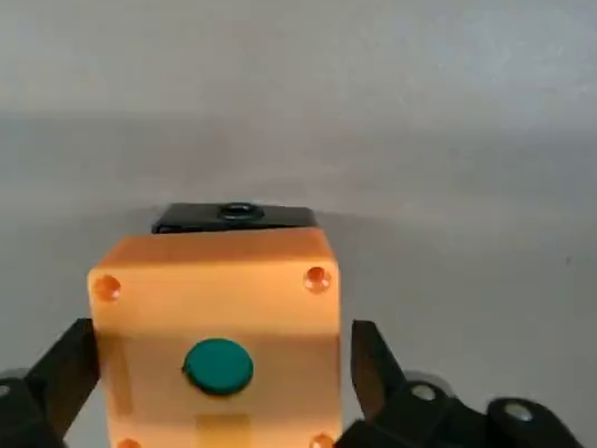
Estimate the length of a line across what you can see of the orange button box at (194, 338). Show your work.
Actual size ≈ 7.3 cm
Edge pixels: (97, 339), (338, 337)
Size in pixels = √((338 - 97)² + (339 - 337)²) = 241 px
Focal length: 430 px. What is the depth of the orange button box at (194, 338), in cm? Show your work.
Distance = focal length · actual size / size in pixels = 430 · 7.3 / 241 = 13.0 cm
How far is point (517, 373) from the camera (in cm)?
22.0
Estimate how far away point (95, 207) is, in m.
0.209
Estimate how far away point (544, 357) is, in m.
0.218
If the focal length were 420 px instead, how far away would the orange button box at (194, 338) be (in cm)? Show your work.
Distance = focal length · actual size / size in pixels = 420 · 7.3 / 241 = 12.7 cm
